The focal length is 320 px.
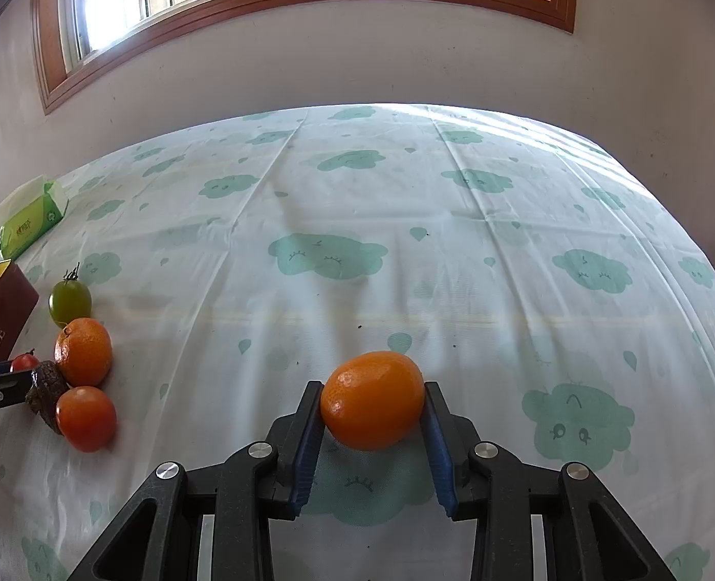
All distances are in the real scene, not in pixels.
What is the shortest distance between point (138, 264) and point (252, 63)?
618 millimetres

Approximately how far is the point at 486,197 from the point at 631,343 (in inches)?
6.25

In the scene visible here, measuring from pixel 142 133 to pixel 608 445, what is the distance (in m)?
1.049

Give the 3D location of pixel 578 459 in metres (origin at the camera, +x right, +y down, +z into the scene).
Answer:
(0.095, 0.072, 0.097)

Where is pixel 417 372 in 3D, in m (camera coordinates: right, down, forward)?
(0.021, 0.029, 0.107)

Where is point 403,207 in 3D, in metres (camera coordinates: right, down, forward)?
(0.033, -0.061, 0.224)

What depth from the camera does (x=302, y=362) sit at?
0.460ft

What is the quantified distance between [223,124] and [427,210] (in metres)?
0.416

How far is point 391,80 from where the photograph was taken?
0.582 m

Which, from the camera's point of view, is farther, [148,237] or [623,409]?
[148,237]

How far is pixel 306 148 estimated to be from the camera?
12.50 inches

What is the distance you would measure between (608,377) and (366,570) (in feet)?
0.481

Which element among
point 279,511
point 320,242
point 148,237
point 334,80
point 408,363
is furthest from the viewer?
point 334,80

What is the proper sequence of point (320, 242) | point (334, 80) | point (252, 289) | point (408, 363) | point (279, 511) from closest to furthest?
point (279, 511) < point (408, 363) < point (252, 289) < point (320, 242) < point (334, 80)

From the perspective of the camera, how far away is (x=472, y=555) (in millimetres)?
78

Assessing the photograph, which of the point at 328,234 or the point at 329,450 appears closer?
the point at 329,450

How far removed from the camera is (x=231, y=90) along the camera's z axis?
0.598 meters

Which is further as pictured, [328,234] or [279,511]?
[328,234]

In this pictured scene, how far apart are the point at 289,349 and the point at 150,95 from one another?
2.859 ft

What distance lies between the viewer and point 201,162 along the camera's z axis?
328 mm

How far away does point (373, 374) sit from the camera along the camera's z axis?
10.1 centimetres

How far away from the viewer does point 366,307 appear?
16.1cm

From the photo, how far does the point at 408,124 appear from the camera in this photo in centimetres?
36.8
